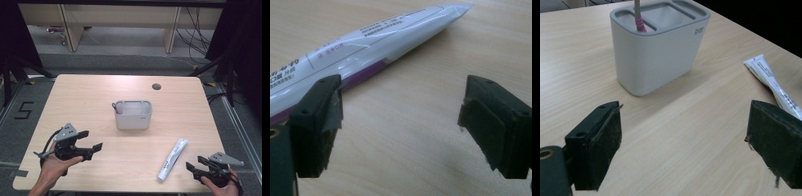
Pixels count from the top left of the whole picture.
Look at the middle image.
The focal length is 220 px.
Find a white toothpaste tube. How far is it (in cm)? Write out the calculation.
Pixel: (336, 62)
Opposite edges: (329, 44), (350, 88)
Size in pixels = √((350 - 329)² + (88 - 44)²) = 49 px
Physical size ≈ 3.6 cm
Distance from the camera = focal length · physical size / size in pixels = 220 · 3.6 / 49 = 16.2 cm
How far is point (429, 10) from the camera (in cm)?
16.4
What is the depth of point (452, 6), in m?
0.16
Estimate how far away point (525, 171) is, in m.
0.07
